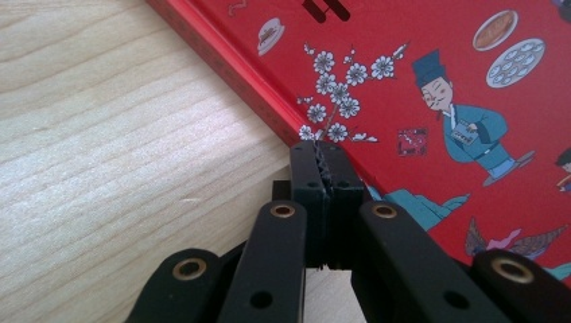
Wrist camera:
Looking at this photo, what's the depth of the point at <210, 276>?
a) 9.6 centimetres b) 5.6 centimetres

b

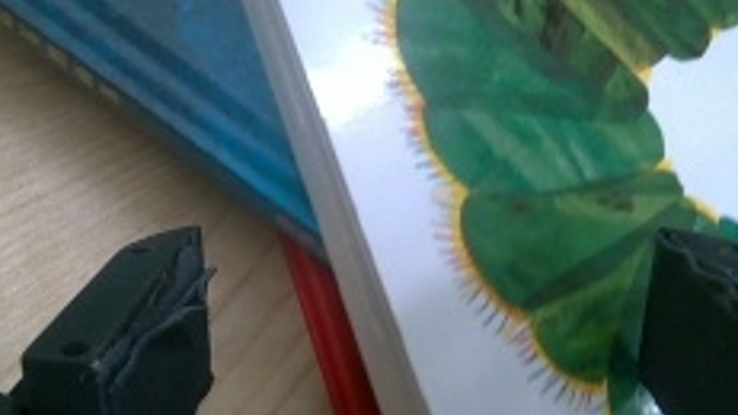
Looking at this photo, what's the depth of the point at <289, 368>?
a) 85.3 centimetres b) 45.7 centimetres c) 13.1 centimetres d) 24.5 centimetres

c

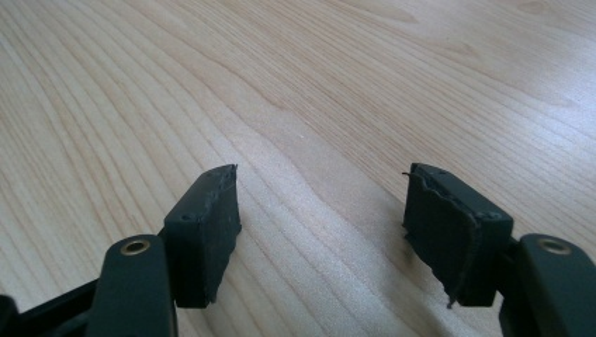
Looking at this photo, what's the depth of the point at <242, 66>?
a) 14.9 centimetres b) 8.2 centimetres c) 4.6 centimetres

a

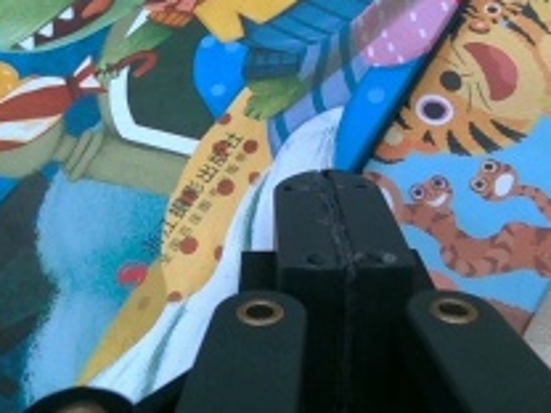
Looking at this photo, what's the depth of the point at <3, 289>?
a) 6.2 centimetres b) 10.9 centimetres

b

